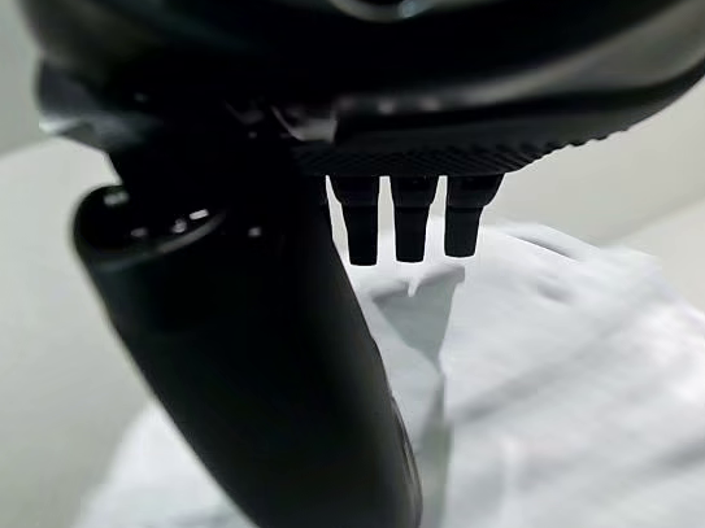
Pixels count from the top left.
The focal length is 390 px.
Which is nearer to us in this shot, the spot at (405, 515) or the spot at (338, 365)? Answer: the spot at (338, 365)
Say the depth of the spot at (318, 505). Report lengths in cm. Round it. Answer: 8 cm
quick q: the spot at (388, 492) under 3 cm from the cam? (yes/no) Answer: no
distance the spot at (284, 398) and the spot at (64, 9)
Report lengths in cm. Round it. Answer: 6 cm
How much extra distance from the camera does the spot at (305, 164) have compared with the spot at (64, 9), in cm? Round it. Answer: 2 cm
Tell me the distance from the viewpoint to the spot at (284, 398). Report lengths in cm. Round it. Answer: 6 cm
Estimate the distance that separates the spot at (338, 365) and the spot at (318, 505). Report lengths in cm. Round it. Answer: 3 cm
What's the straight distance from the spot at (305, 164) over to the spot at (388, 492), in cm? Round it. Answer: 7 cm
